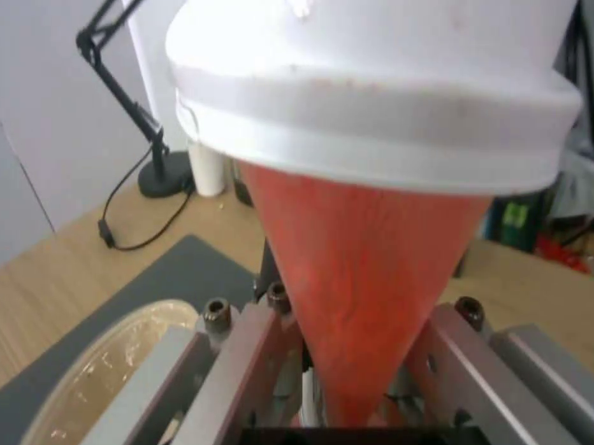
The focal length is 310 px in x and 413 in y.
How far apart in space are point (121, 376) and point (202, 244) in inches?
9.68

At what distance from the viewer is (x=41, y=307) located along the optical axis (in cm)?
50.5

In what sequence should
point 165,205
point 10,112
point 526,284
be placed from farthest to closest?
point 10,112
point 165,205
point 526,284

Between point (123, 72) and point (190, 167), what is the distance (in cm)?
46.3

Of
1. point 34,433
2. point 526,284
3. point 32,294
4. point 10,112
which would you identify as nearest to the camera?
point 34,433

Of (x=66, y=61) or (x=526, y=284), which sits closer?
(x=526, y=284)

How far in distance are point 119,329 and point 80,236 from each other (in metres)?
0.357

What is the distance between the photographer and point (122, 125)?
1.038 meters

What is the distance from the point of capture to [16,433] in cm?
36.8

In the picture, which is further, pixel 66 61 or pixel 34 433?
pixel 66 61

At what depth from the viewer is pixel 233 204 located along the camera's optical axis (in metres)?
0.666

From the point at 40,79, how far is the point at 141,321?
2.765ft

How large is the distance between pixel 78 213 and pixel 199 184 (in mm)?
652

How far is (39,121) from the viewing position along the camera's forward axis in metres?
0.913

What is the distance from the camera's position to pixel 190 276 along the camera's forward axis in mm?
526

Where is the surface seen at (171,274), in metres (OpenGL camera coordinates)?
(-0.217, -0.067, -0.535)

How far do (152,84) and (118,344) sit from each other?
821mm

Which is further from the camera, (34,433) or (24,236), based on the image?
(24,236)

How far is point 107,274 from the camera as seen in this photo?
54.7cm

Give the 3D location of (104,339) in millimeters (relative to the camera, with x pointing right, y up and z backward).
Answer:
(-226, -103, -360)

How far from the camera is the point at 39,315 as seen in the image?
19.48 inches

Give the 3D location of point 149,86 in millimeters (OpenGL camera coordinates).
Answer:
(-490, 339, -1023)

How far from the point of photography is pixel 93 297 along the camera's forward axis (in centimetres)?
51.1
